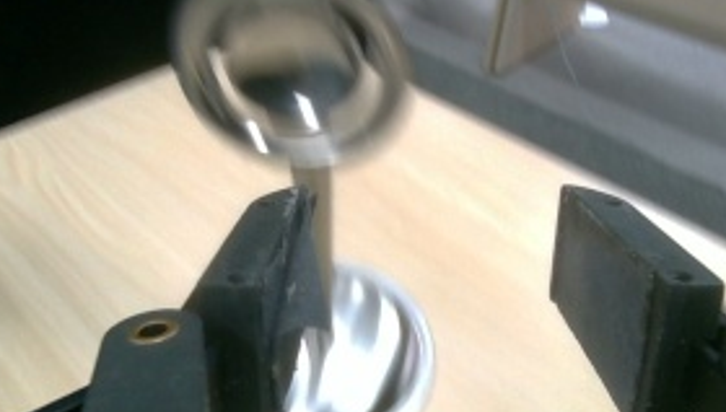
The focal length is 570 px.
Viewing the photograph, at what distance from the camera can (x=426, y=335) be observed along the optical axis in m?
0.361

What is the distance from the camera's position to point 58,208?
1.453 ft

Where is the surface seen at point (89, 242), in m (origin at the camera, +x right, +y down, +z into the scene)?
(-0.199, 0.026, 0.418)

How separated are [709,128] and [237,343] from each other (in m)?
1.989

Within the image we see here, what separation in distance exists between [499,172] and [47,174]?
0.379 meters

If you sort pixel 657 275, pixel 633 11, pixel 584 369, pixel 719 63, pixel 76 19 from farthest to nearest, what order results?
pixel 719 63, pixel 633 11, pixel 76 19, pixel 584 369, pixel 657 275

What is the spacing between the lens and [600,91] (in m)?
1.837

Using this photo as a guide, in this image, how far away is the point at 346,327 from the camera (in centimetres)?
36.4

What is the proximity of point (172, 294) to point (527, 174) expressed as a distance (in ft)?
0.997

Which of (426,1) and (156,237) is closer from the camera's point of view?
(156,237)

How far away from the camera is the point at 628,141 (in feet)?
5.396

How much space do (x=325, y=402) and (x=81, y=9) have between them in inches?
42.42

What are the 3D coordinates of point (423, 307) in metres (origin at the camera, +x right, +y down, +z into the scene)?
(0.042, 0.069, 0.385)

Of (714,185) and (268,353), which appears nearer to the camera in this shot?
(268,353)

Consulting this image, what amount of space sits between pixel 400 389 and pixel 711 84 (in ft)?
6.681

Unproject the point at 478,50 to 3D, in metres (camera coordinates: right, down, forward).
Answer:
(0.417, -0.562, 2.007)

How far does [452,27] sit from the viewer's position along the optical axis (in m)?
2.132

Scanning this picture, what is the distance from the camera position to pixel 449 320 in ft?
1.239

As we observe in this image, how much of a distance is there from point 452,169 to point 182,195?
22.6 cm

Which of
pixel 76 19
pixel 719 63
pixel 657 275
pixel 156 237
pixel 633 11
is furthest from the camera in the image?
pixel 719 63

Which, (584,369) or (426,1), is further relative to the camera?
(426,1)

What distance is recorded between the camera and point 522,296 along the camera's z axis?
15.46 inches

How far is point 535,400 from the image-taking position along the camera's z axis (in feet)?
1.105
